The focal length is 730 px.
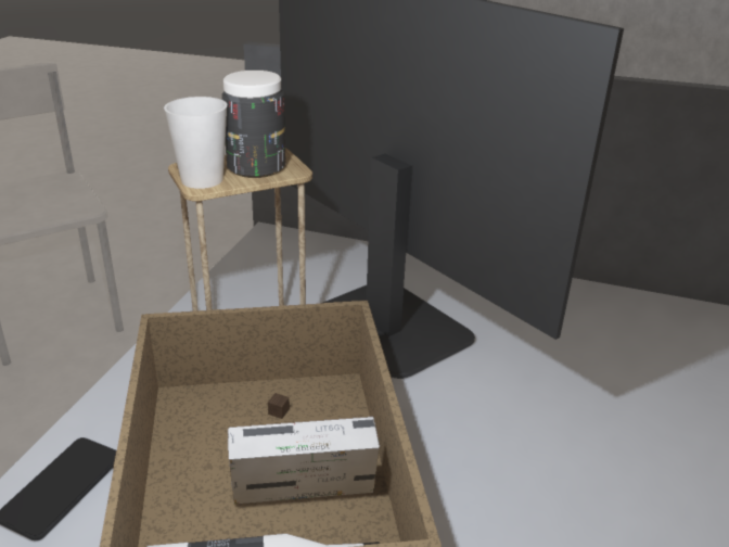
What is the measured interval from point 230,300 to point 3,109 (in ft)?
5.284

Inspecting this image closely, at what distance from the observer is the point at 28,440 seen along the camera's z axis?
2.038 meters

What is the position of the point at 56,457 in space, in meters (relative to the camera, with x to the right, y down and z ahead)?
(-0.375, 0.224, 0.863)

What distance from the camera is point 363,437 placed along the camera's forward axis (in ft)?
2.604

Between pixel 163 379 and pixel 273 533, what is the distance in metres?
0.298

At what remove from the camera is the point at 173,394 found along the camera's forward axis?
3.211 ft

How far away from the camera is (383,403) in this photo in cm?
84.6

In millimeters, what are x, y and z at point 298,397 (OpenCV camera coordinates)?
(-90, 169, 984)

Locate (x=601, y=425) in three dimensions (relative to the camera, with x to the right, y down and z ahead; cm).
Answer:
(30.6, 19.8, 96.5)

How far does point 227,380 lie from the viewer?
1.002 meters

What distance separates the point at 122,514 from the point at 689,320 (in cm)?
90.9

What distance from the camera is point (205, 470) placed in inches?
33.99

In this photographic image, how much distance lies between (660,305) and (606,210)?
17.9cm

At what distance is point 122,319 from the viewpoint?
2.496 metres

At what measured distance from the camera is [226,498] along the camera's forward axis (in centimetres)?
82.8

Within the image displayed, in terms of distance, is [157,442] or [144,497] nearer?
[144,497]

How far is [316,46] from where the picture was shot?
1061mm

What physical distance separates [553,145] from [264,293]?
0.585 meters

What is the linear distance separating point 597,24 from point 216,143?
0.439 meters
